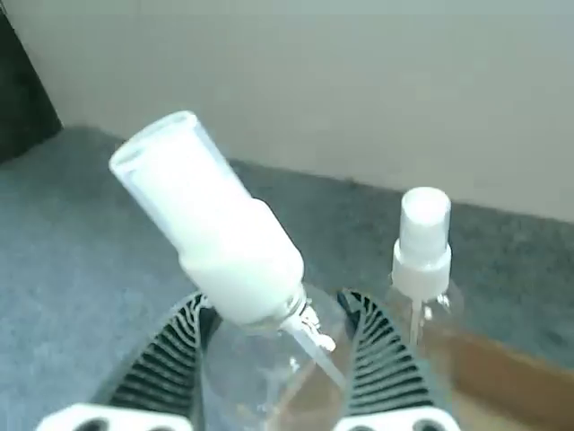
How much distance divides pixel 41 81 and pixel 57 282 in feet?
1.263

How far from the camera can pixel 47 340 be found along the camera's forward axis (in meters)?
0.306

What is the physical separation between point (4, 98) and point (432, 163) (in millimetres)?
553

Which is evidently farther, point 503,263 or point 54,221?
point 54,221

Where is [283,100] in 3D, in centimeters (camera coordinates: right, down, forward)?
(-1.4, -11.6, 40.7)

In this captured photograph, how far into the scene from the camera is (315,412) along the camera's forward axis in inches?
4.01

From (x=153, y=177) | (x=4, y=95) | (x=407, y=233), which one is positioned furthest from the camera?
(x=4, y=95)

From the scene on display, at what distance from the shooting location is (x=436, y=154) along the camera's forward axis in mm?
364

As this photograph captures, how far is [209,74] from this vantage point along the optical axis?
43.4cm

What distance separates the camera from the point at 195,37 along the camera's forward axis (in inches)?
16.31

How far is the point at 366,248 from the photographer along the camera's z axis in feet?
1.113

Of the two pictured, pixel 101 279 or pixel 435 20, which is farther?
pixel 101 279

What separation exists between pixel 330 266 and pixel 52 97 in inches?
20.85

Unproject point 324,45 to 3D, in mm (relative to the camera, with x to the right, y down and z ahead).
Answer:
(23, -149, 354)

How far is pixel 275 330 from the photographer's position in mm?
102

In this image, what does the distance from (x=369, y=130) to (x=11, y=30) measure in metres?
0.490

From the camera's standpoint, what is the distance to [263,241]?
0.093m
